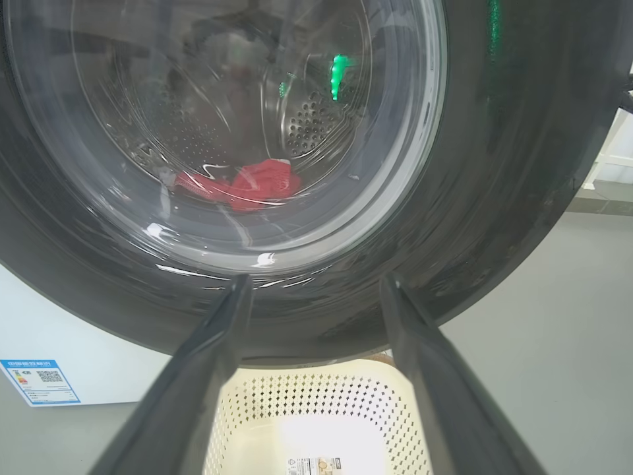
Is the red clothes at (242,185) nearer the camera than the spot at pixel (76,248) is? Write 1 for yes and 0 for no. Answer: 0
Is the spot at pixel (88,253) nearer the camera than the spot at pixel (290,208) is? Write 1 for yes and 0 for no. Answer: 1
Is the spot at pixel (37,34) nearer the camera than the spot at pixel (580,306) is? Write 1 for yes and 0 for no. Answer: 1
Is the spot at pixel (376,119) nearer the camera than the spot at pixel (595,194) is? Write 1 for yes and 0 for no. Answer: 1
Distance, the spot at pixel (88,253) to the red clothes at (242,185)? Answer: roughly 177mm
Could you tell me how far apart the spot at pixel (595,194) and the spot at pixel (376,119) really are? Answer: roughly 1682mm
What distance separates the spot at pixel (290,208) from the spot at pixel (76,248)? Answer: roughly 220mm
